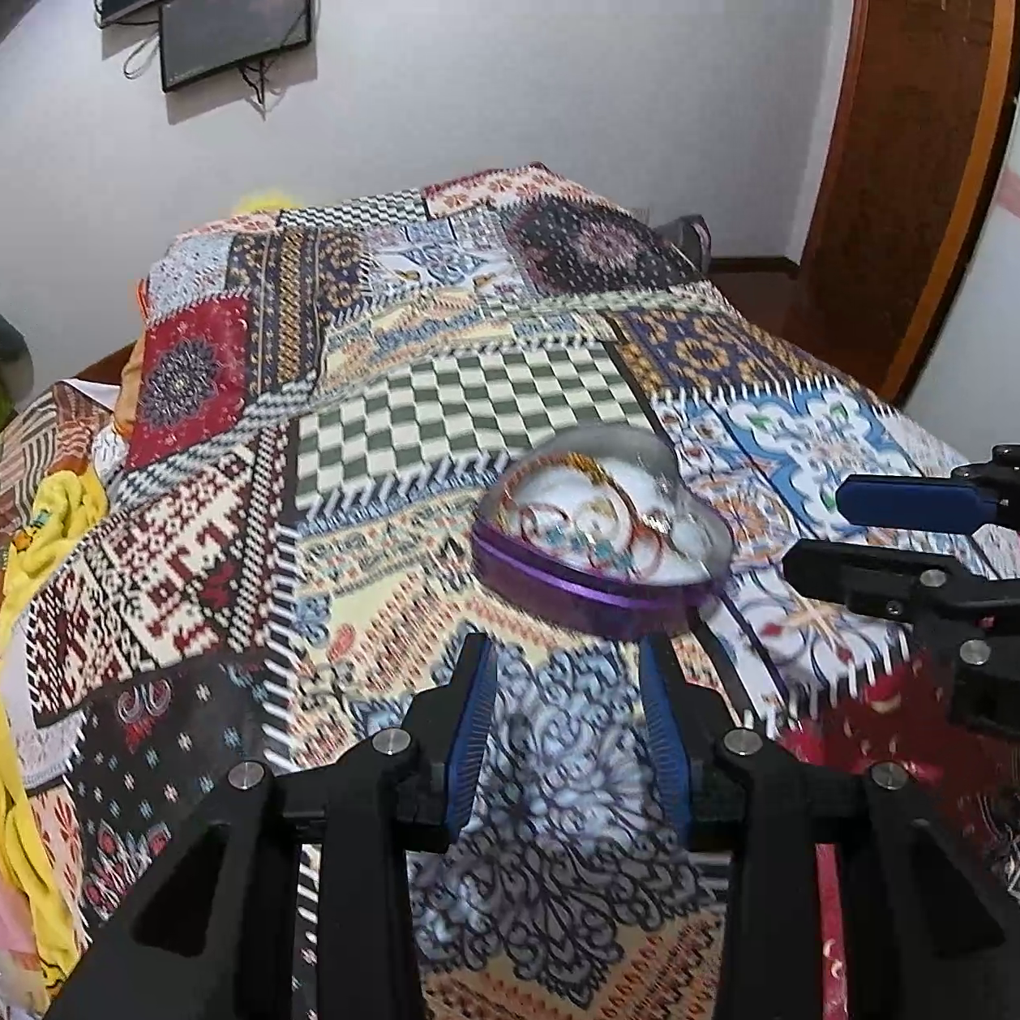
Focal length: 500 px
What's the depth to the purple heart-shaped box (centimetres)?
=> 17.2 centimeters
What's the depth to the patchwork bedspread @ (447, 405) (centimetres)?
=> 27.3 centimeters
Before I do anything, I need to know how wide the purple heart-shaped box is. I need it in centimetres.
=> 9.4 centimeters
